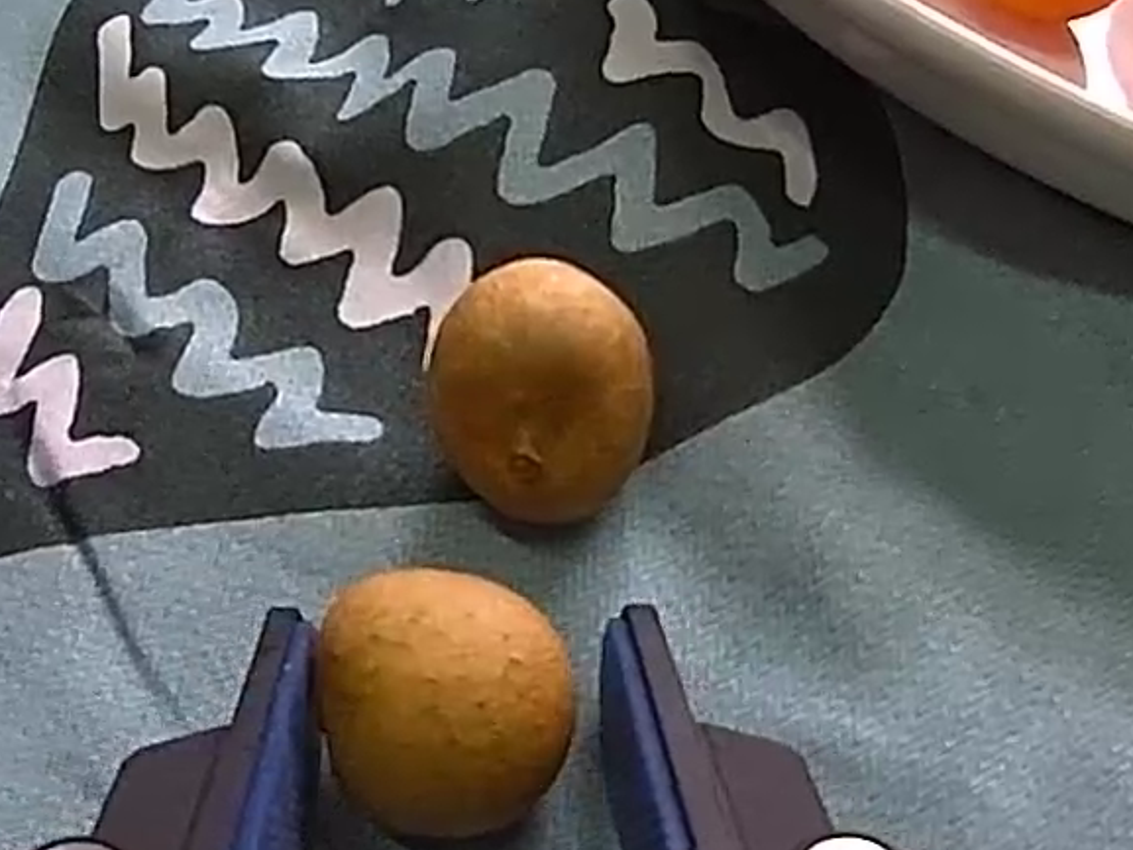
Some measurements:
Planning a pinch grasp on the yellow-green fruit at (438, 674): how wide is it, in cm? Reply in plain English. The physical width of the yellow-green fruit at (438, 674) comes out to 2.4 centimetres.
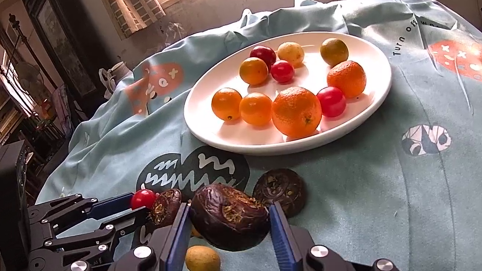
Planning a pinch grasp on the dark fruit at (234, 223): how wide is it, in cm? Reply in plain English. The physical width of the dark fruit at (234, 223) comes out to 4.3 centimetres.
